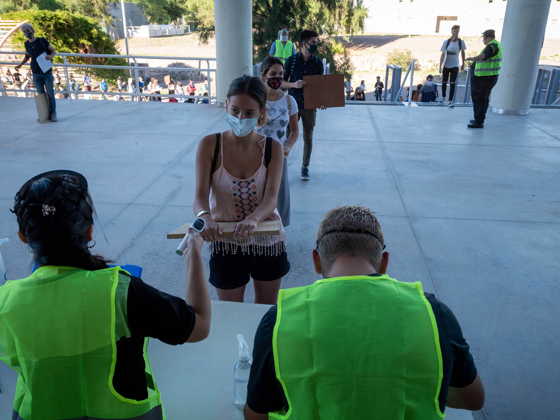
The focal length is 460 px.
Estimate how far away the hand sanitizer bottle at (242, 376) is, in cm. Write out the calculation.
Edges: (243, 337), (237, 408)
Actual size ≈ 24.5 cm
Size in the image = √((243 − 237)² + (408 − 337)²) = 71 px
Distance from the camera = focal length × actual size ÷ size in the image = 460 × 24.5 ÷ 71 = 158.7 cm
